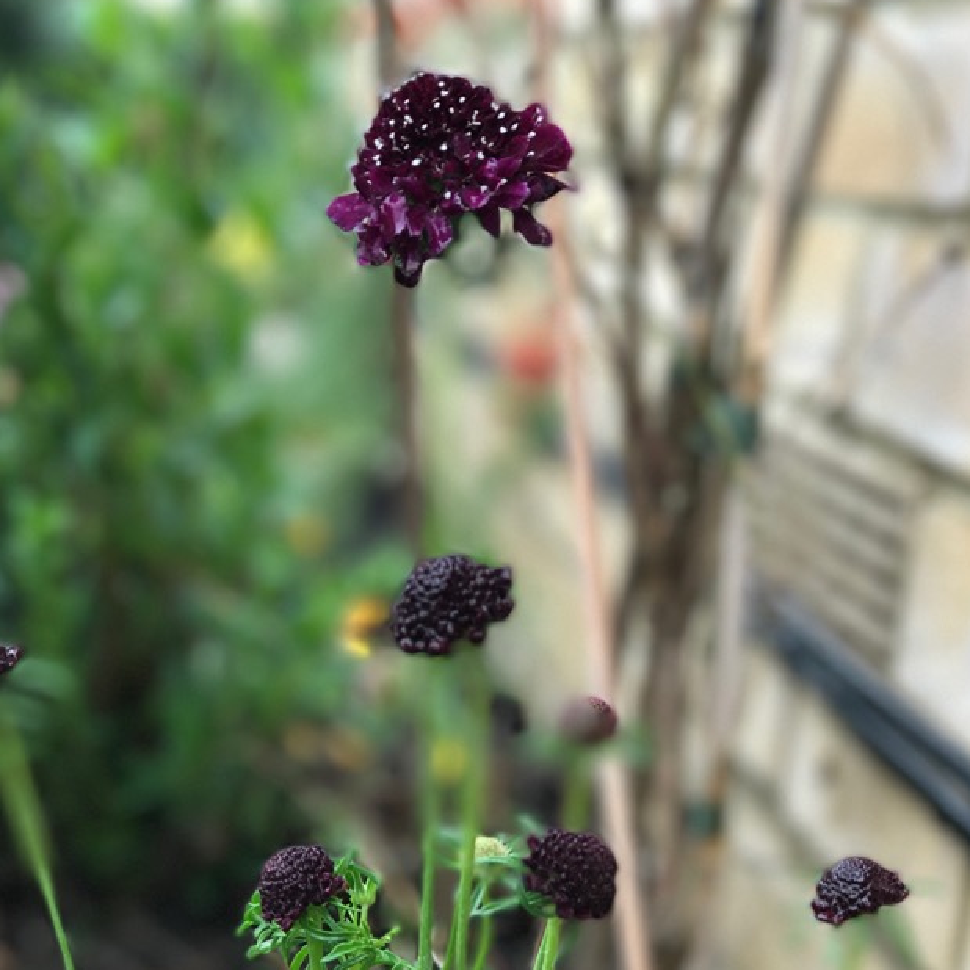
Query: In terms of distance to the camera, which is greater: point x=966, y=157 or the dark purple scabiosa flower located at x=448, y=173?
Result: Point x=966, y=157
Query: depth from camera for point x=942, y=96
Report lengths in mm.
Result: Approximately 745 millimetres
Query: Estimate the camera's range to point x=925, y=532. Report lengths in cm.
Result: Approximately 75.7 centimetres
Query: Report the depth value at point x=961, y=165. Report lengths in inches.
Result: Approximately 28.8 inches
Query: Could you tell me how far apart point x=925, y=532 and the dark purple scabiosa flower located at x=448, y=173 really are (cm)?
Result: Approximately 32.1 centimetres
